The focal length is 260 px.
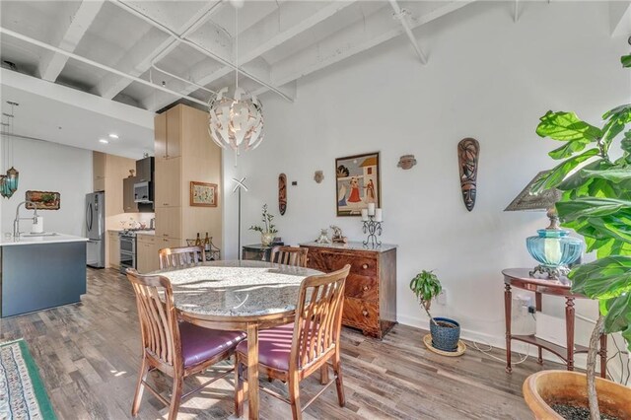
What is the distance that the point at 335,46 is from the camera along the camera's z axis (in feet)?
9.71

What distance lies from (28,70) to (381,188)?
198 inches

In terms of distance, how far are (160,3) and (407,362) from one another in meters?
3.83

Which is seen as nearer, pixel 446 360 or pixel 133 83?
pixel 446 360

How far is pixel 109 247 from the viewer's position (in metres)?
5.88

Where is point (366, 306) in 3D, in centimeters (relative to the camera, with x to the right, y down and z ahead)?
(52, 98, 264)

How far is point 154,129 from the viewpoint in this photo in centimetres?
450

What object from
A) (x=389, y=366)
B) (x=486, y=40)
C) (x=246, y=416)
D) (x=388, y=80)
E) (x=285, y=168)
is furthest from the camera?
(x=285, y=168)

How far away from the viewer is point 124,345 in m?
2.45

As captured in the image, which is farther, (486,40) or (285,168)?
(285,168)

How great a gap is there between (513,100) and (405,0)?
53.4 inches

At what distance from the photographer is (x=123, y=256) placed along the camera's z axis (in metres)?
5.36

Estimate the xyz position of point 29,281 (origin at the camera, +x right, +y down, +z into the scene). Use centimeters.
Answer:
(-373, 93, 336)

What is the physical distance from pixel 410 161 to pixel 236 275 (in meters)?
2.17

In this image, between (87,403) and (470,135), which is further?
(470,135)

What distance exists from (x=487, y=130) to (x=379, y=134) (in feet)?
3.65

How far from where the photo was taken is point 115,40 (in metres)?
3.14

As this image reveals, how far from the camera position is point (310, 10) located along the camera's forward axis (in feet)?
7.49

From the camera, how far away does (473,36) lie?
256 centimetres

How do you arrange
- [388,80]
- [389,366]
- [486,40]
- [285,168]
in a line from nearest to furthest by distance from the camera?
[389,366] < [486,40] < [388,80] < [285,168]

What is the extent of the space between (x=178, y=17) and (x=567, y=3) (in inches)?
133

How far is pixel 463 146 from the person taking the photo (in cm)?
256

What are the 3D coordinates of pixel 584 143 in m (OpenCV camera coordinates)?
(1.14, -0.28, 1.10)
